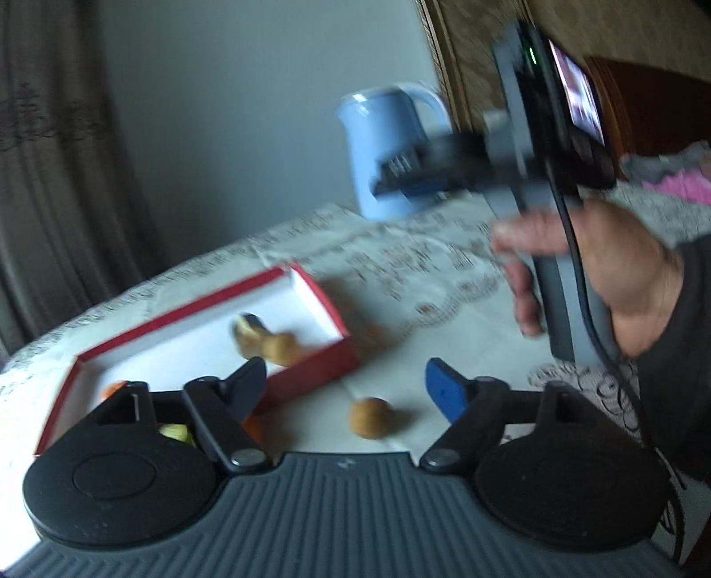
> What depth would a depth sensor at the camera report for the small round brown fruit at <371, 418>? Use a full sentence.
Looking through the camera, the small round brown fruit at <371, 418> is about 0.180 metres away.
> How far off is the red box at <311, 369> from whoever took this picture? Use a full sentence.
In camera coordinates, the red box at <311, 369> has a depth of 0.230 metres.
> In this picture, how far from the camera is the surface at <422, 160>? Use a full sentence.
The surface at <422, 160> has a depth from the camera of 0.173 metres.
